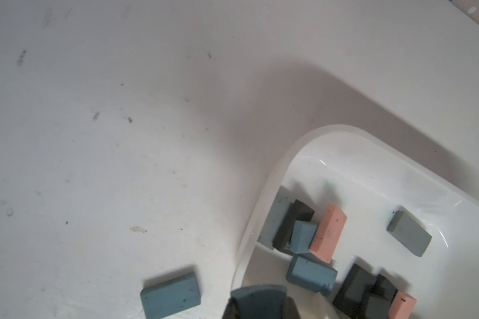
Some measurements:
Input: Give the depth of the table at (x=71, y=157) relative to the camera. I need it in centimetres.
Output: 18.2 centimetres
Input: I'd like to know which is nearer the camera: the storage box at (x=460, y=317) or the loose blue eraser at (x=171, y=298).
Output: the loose blue eraser
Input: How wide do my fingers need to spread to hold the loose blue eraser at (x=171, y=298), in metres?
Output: 0.027 metres
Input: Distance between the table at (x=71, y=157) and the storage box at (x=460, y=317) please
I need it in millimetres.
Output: 376 millimetres
